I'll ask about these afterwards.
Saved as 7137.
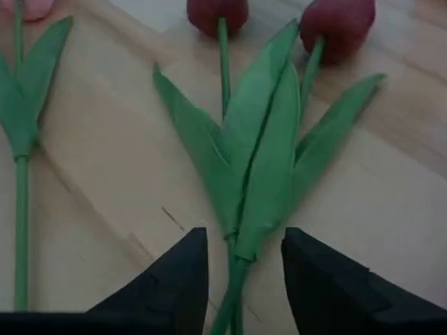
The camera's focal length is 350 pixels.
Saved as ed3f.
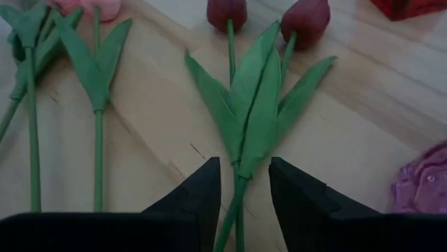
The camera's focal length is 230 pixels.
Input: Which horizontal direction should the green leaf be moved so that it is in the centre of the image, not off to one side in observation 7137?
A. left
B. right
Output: A
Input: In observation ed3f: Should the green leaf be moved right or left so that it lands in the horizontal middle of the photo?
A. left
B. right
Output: A
